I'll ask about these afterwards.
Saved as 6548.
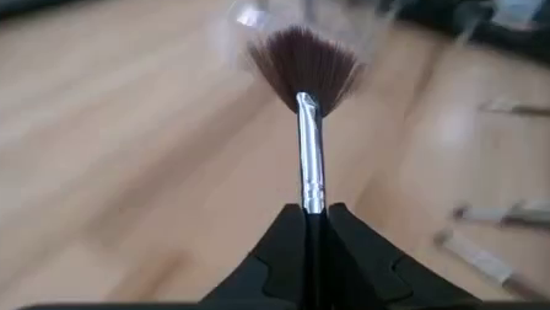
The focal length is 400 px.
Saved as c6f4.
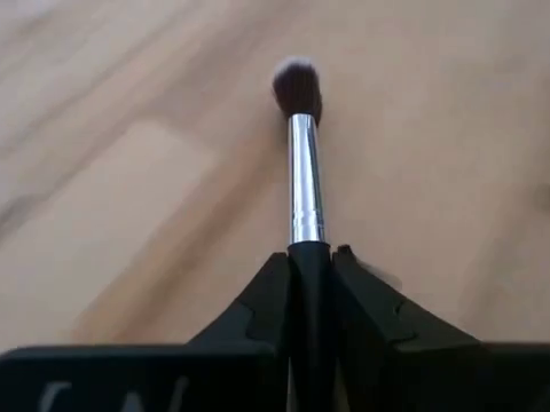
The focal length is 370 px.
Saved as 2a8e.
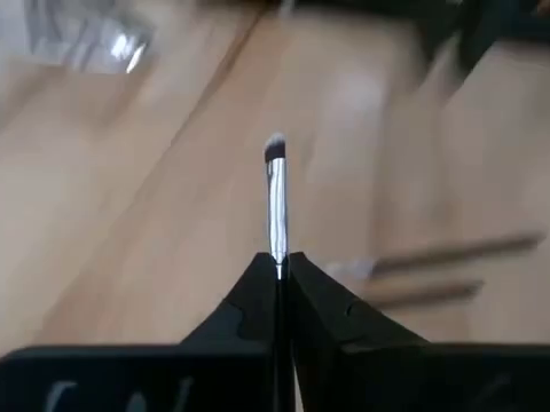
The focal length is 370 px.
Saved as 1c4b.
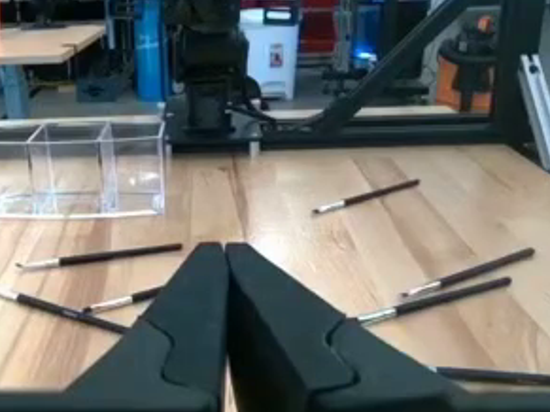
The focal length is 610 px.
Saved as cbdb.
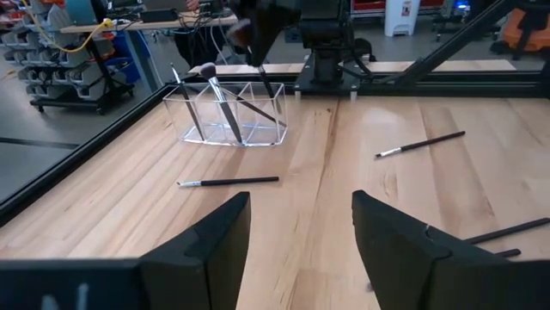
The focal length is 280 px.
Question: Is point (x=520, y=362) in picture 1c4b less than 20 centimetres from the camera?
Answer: no

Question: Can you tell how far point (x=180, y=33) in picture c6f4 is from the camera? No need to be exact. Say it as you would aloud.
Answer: eighteen centimetres

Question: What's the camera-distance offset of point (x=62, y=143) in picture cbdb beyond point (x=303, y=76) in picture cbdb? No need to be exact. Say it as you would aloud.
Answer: one hundred seventy-four centimetres

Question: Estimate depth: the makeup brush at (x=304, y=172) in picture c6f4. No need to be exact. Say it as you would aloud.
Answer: twelve centimetres

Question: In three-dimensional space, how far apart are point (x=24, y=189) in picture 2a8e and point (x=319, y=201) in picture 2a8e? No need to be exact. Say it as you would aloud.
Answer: eighteen centimetres

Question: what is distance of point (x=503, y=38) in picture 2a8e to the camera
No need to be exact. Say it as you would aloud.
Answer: forty-one centimetres

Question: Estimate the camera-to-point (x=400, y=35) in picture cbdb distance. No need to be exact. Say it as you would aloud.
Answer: three hundred forty-six centimetres

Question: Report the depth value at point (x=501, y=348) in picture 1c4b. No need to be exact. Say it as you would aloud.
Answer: forty-two centimetres

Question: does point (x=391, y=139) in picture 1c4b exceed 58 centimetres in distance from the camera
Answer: yes

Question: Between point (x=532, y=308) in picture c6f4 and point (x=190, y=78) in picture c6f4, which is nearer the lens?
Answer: point (x=532, y=308) in picture c6f4

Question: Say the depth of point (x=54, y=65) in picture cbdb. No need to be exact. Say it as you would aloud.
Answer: two hundred forty-five centimetres

